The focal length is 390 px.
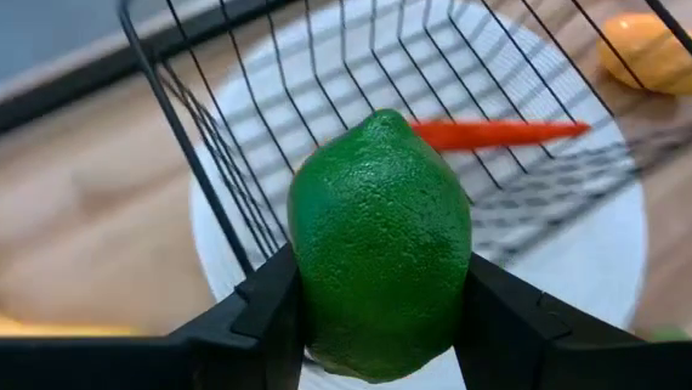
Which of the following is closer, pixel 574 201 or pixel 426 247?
pixel 426 247

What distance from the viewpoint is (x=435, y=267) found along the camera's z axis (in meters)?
0.082

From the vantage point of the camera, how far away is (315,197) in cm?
8.6

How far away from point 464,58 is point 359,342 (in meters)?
0.326

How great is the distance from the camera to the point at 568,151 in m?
0.337

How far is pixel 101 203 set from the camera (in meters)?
0.296

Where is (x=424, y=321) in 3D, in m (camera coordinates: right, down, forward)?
(0.017, 0.027, 0.084)

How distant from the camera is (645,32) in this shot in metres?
0.333

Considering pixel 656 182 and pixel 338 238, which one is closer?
pixel 338 238

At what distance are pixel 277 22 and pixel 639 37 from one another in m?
0.315

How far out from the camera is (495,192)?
0.322 metres

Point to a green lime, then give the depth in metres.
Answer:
[379,244], 0.080 metres

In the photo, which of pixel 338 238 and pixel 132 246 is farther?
pixel 132 246

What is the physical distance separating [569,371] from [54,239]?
1.107 ft

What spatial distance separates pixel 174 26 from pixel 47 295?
22.9 centimetres

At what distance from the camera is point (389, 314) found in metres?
0.082

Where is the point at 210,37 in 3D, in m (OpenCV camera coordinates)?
(-0.115, -0.134, 0.332)

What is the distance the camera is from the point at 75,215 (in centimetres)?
29.2
